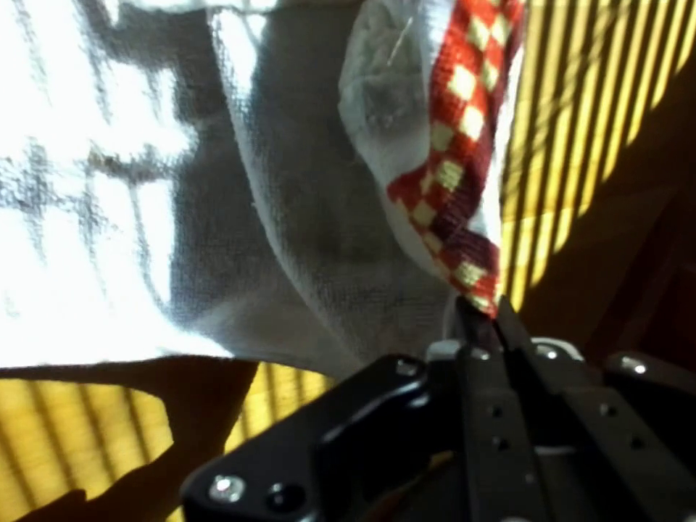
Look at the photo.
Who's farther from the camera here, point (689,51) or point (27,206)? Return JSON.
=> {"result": "point (689,51)"}
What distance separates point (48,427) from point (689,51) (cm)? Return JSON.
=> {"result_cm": 39.5}
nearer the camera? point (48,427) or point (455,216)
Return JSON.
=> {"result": "point (455,216)"}
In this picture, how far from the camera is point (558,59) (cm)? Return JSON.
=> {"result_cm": 27.0}
